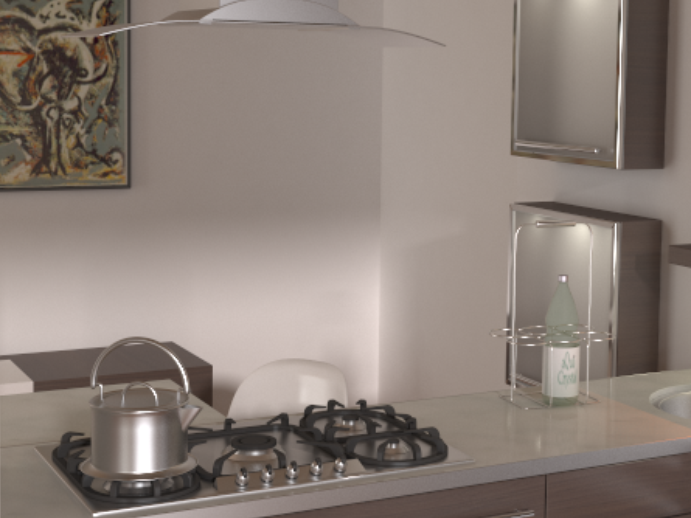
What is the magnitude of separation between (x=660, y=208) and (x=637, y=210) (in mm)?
117

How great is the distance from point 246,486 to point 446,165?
2.94 m

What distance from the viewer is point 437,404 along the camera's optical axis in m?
3.40

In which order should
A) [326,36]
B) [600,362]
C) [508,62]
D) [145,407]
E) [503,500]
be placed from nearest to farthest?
1. [145,407]
2. [503,500]
3. [600,362]
4. [508,62]
5. [326,36]

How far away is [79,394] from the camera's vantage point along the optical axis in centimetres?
414

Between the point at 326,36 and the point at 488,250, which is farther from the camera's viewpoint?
the point at 326,36

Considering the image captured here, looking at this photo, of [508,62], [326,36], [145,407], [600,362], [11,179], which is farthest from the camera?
[326,36]

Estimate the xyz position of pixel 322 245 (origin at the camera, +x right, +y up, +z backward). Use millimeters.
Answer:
(-96, 58, -5956)

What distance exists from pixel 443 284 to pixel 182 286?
1.07 meters

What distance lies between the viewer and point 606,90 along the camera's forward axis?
154 inches

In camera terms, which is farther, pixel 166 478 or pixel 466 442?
pixel 466 442

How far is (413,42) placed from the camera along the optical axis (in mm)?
2907

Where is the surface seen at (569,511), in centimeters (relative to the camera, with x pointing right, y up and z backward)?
(48, -54, -296)

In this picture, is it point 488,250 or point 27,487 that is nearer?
point 27,487

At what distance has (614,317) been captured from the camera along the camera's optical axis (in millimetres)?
3933

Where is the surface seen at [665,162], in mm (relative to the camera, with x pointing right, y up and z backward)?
(930, 281, -3933)

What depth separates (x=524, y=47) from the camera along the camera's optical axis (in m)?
4.31

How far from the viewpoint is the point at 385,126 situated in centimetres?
596

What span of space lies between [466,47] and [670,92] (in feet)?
4.92

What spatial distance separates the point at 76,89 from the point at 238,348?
1.26m

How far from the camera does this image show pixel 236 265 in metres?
5.81

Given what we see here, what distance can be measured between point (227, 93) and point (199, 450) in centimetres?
293

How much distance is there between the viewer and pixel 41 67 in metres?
5.36
